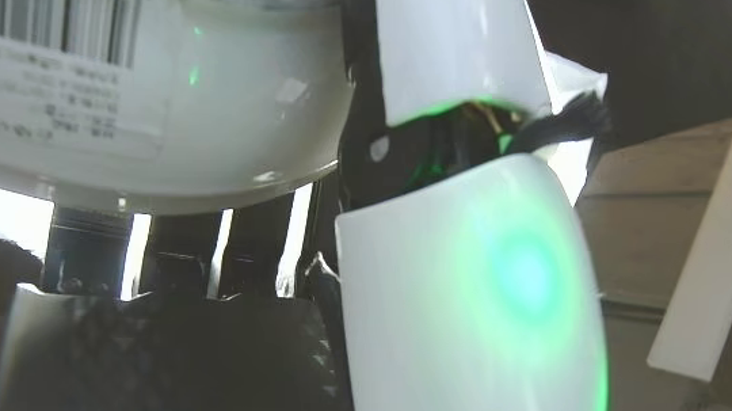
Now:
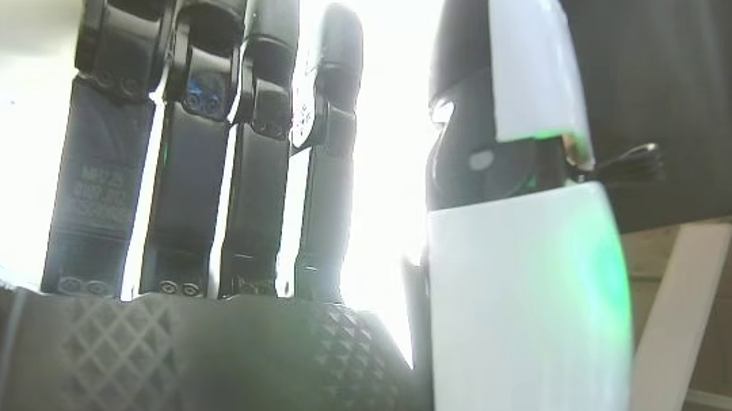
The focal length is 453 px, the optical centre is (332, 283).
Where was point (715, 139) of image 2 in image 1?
out of view
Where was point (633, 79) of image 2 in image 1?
out of view
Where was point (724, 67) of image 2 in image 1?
out of view
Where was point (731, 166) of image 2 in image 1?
out of view
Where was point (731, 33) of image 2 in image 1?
out of view
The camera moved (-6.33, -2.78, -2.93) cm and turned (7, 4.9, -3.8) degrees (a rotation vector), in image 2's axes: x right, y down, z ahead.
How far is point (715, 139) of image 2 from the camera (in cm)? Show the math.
Match in image 1: out of view, so can't triangulate
Depth ≈ 80.0 cm
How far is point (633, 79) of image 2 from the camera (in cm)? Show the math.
Match in image 1: out of view, so can't triangulate
Depth ≈ 74.5 cm
